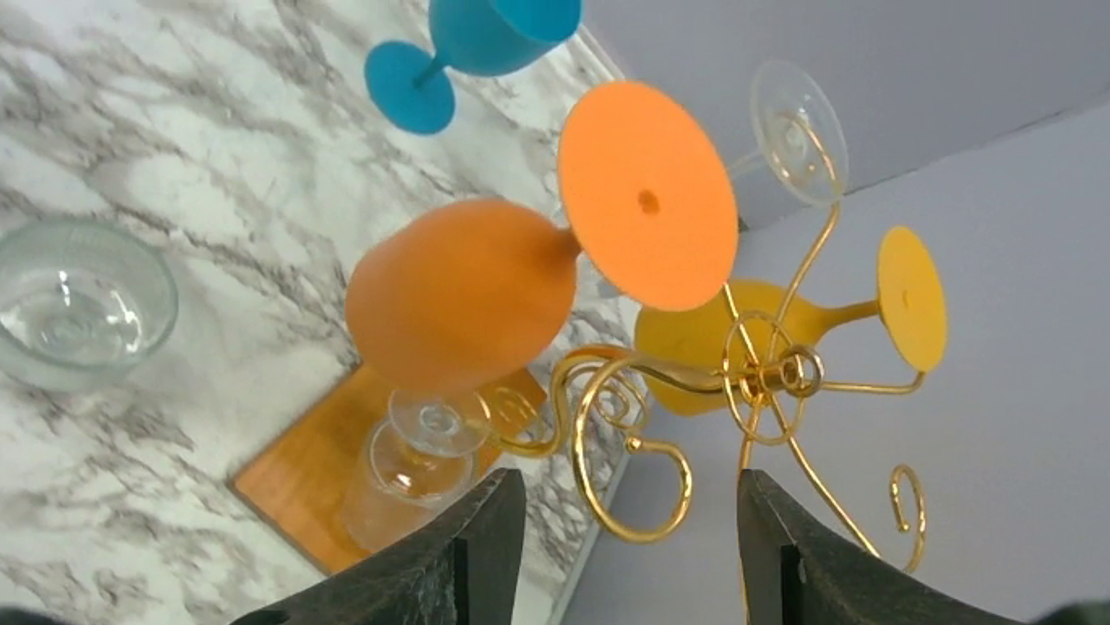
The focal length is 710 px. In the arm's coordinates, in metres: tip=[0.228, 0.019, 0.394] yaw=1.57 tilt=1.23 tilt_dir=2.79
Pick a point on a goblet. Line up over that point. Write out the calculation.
Goblet: pixel (510, 41)
Spot straight below the gripper: (205, 524)
Offset right in the picture ≈ 0.099 m
Offset up in the picture ≈ 0.295 m
Picture right, in the arm's axes = (cos(yaw), sin(yaw)) = (cos(1.57), sin(1.57)) = (0.001, 1.000)
Picture up, in the arm's axes = (-sin(yaw), cos(yaw)) = (-1.000, 0.001)
Move = offset right × picture right + offset up × picture up = 0.099 × (0.001, 1.000) + 0.295 × (-1.000, 0.001) = (-0.295, 0.099) m
Goal = tip + move = (0.228, 0.019) + (-0.295, 0.099) = (-0.067, 0.118) m
Length of the move = √((-0.295)² + 0.099²) = 0.311 m
Already lined up (within 0.02 m)? 0.311 ≥ 0.02, so no
